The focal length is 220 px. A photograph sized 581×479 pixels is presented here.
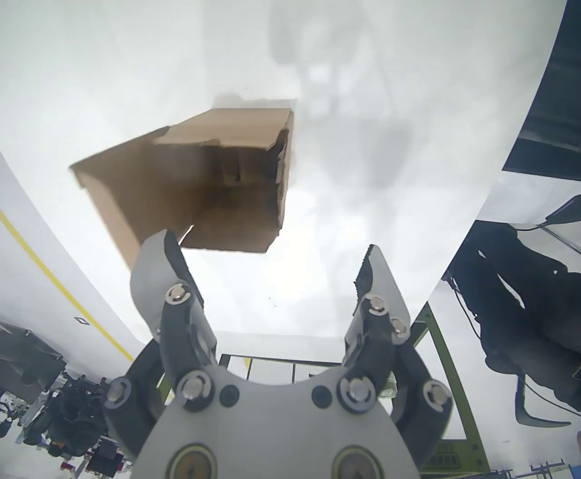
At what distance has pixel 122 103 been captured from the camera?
8.06 inches

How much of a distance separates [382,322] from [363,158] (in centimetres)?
18.5

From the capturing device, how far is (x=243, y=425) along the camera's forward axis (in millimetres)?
52

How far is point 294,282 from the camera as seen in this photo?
0.34 m

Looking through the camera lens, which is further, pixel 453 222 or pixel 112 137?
pixel 453 222

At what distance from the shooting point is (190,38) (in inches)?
6.68

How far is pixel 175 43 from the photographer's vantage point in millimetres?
173

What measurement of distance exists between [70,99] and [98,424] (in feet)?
15.88

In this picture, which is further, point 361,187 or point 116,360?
point 116,360

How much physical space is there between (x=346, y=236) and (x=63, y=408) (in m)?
5.16

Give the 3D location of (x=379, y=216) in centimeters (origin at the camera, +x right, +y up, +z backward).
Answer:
(12.1, 3.2, -25.6)

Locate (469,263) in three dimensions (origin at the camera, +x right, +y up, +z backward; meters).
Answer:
(0.656, -0.069, -0.713)

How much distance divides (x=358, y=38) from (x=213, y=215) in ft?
0.61

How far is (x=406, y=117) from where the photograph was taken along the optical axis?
0.628 ft

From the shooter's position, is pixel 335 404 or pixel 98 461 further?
pixel 98 461

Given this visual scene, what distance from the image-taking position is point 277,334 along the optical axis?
438 mm

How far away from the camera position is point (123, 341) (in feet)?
7.20

